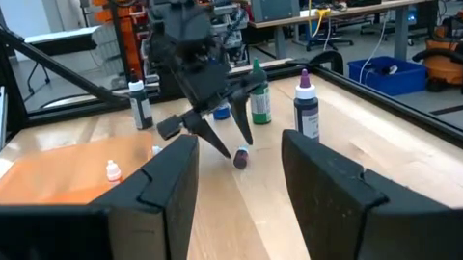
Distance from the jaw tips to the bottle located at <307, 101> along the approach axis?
30.5 centimetres

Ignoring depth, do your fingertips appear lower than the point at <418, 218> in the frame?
no

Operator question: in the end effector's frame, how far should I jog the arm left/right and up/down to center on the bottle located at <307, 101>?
right by 12.2 centimetres and down by 11.4 centimetres

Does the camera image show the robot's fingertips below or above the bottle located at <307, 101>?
below

